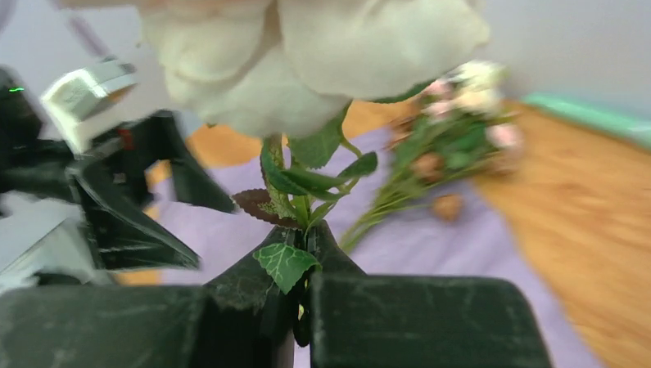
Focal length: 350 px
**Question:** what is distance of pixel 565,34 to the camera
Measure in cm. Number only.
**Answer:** 53.4

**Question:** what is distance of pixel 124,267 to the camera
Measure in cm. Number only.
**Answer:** 29.5

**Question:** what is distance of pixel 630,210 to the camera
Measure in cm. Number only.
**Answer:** 49.9

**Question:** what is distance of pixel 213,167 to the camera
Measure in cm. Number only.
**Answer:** 75.5

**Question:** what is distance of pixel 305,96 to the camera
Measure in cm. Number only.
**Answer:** 7.2

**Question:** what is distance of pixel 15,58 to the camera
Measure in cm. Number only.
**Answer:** 58.4

